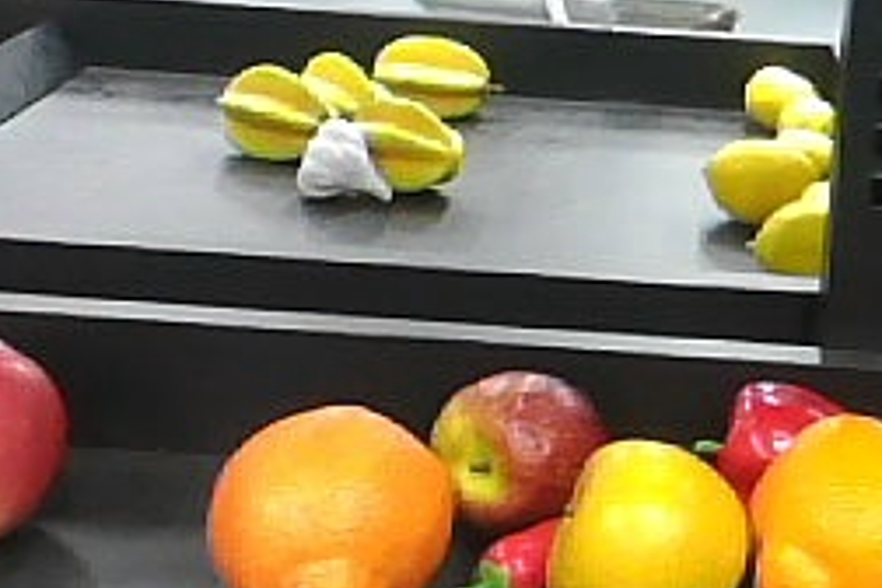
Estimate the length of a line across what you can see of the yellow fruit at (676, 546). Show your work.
True size ≈ 7.1 cm
Edges: (570, 510), (742, 569)
Apparent size = sqrt((742 - 570)^2 + (569 - 510)^2) = 182 px
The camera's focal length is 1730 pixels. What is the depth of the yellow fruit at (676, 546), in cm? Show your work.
Depth = focal length * true size / apparent size = 1730 * 7.1 / 182 = 67.5 cm
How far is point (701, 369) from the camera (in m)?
0.829
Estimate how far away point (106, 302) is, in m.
0.844
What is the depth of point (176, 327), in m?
0.825
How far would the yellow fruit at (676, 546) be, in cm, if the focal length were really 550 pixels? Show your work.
Depth = focal length * true size / apparent size = 550 * 7.1 / 182 = 21.5 cm
